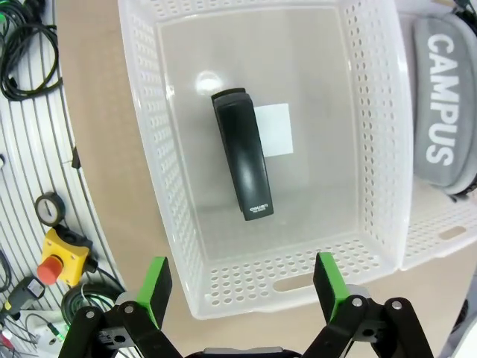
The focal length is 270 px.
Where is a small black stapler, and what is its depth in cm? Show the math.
Position in the image: (243, 154)
Edges: (227, 158), (261, 149)
Apparent size = sqrt((261 - 227)^2 + (158 - 149)^2) = 35 px
Actual size: about 2.9 cm
Distance from the camera = focal length * actual size / apparent size = 270 * 2.9 / 35 = 22.4 cm
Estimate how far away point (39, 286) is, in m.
0.42
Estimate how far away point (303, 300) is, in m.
0.24
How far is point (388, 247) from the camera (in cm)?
25.0
